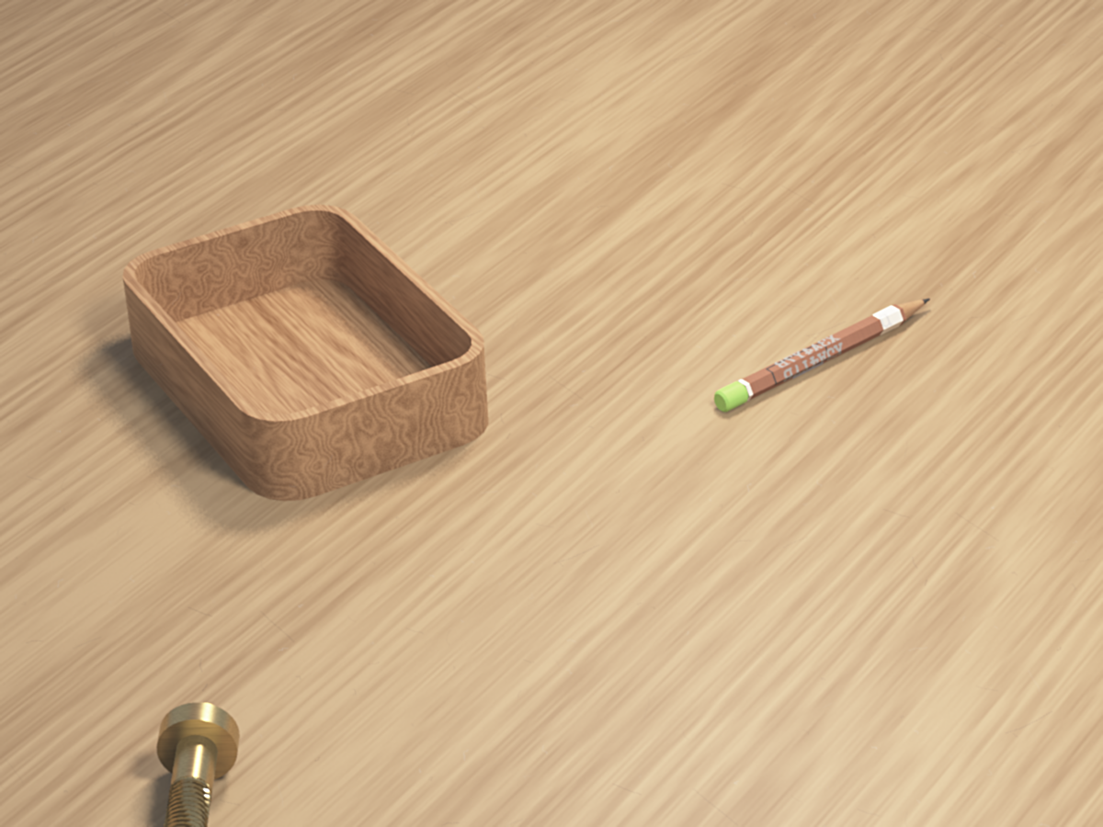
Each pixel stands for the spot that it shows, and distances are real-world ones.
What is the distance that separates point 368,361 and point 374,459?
89 mm

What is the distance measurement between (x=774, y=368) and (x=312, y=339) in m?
0.218

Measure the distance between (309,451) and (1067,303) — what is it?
0.374 metres

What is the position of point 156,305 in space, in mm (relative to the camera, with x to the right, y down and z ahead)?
(-179, -49, 1306)

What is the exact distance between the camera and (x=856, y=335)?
132.5 cm

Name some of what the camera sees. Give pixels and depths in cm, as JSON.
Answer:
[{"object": "pencil", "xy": [814, 355], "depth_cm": 131.2}]

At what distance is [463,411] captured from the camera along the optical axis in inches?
49.88

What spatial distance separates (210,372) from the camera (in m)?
1.256

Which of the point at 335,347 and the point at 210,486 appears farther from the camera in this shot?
the point at 335,347

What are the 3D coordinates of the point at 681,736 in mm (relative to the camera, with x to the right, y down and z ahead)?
(50, 124, 1103)

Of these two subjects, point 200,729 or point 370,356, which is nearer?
point 200,729

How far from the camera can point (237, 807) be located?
42.47 inches

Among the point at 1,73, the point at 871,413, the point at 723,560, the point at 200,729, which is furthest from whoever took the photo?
the point at 1,73

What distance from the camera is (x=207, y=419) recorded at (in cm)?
127.6

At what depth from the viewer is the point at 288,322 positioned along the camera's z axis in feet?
4.470

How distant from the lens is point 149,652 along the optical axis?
115.9cm

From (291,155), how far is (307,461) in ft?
1.035

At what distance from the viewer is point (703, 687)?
1.127 m
